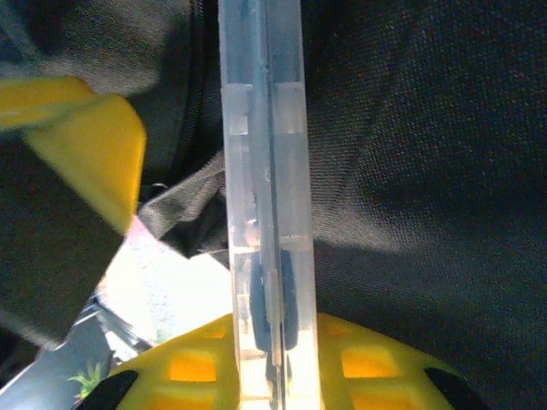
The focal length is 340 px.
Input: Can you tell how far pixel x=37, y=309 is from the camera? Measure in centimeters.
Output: 8.0 cm
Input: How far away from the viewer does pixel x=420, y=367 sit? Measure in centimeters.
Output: 6.3 cm
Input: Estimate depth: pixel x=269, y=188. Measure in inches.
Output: 2.6 in
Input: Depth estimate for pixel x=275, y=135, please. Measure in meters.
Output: 0.067 m
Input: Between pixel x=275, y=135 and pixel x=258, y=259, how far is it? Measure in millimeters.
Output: 25 mm
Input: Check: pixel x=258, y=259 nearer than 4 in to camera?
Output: Yes
